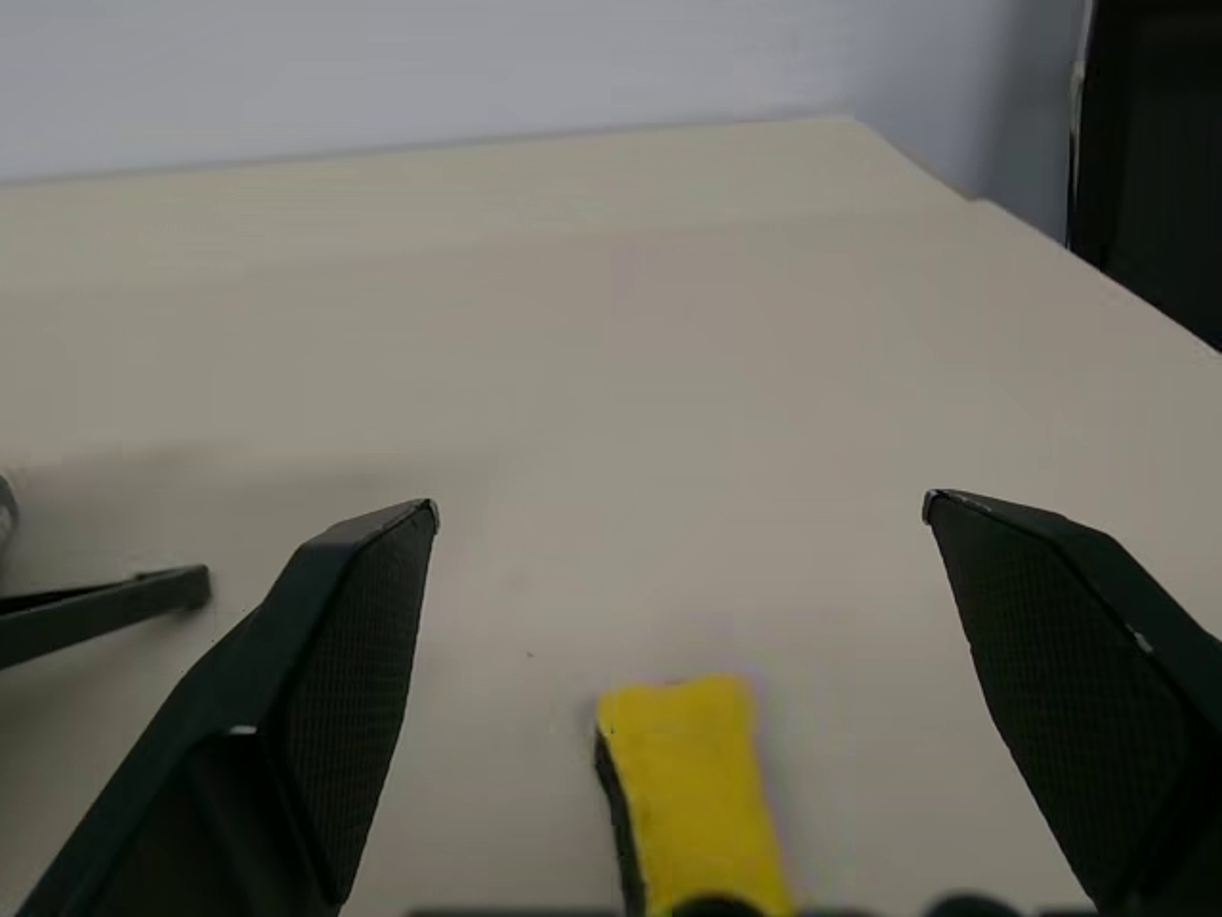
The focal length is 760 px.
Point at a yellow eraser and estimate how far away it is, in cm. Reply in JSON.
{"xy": [688, 786], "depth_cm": 16.0}
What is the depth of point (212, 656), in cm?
6.6
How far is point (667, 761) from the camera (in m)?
0.16
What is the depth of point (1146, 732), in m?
0.06
